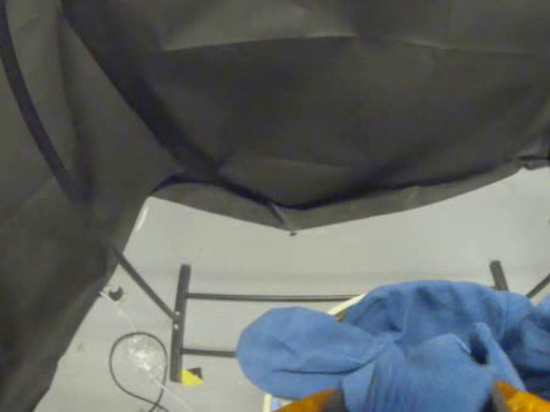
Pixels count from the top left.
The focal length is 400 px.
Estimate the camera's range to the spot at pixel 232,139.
about 112.2 cm
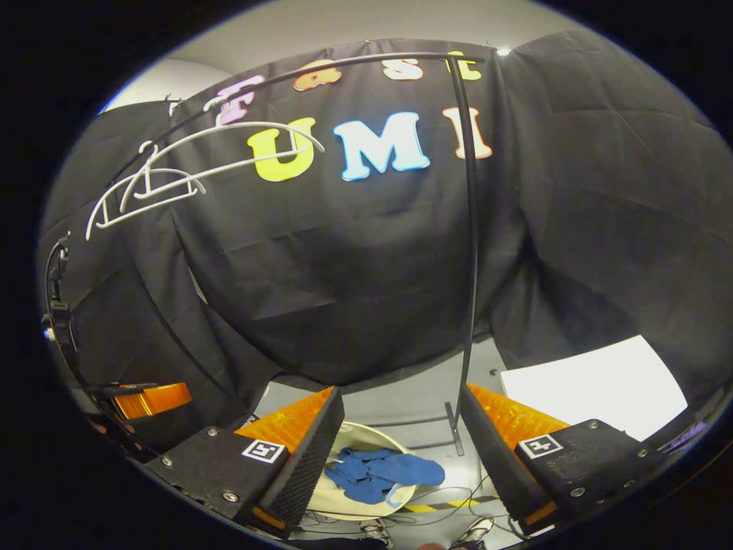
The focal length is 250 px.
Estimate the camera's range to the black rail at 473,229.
about 39.5 cm
